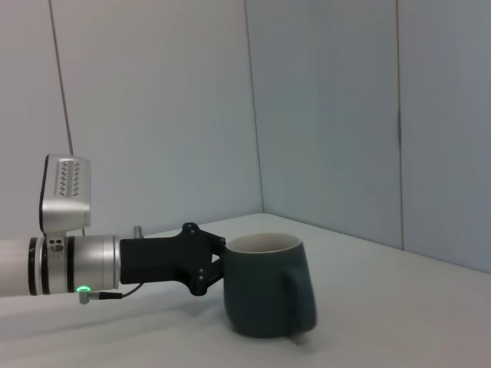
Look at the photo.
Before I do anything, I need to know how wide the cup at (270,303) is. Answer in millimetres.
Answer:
89 mm
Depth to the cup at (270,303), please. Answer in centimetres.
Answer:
44.7 cm
